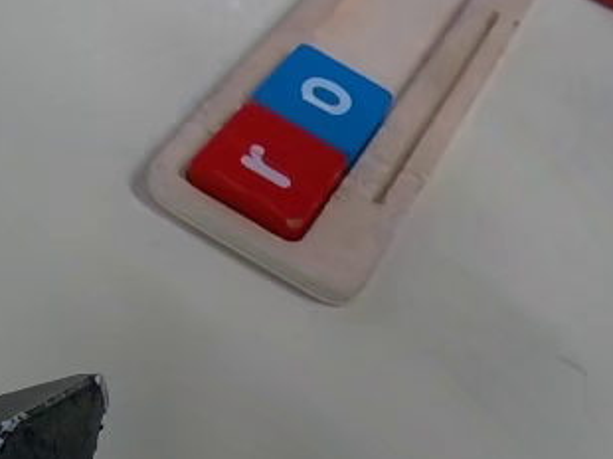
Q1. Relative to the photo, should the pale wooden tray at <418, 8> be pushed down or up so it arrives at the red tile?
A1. down

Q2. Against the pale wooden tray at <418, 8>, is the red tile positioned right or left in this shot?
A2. left

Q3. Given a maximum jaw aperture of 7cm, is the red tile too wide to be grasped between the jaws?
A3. No

